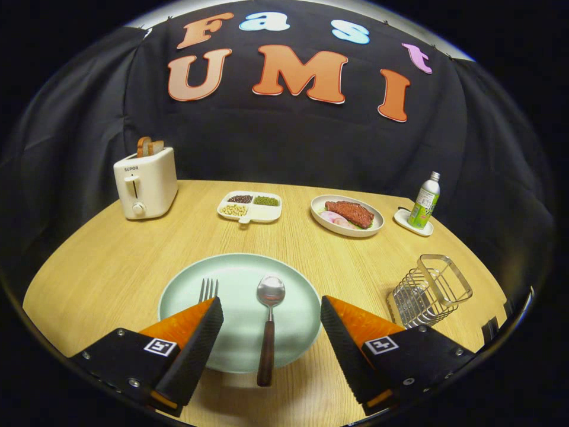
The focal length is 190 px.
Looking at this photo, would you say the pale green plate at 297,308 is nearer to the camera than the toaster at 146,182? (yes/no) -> yes
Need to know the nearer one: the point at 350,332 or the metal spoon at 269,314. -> the point at 350,332
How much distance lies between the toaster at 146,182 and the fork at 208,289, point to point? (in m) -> around 0.296 m
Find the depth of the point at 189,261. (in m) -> around 0.281 m
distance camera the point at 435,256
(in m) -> around 0.204 m
